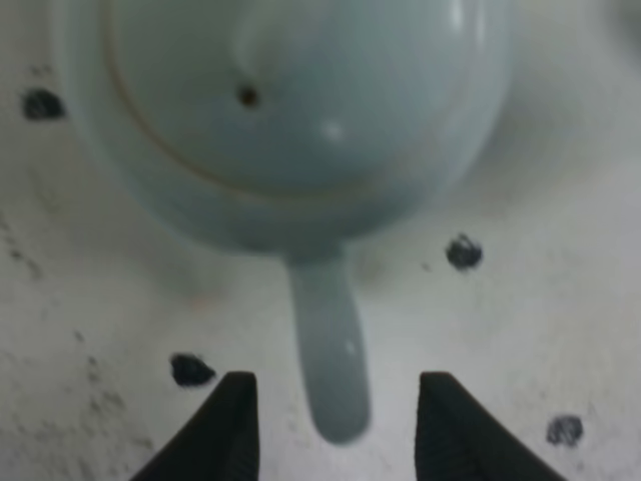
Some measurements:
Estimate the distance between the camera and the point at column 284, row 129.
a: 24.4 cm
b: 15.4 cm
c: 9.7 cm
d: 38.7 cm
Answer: b
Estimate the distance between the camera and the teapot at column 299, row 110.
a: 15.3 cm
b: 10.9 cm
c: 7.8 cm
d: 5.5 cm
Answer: a
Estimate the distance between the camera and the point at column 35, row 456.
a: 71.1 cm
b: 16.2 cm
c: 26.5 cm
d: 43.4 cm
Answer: b
